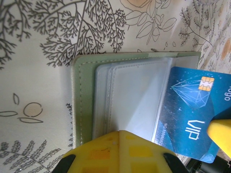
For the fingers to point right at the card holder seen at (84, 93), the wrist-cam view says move up.
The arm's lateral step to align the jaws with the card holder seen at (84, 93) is two centimetres to the left.
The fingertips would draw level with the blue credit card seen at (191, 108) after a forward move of three centimetres.
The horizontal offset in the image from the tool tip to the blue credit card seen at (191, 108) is six centimetres to the right.
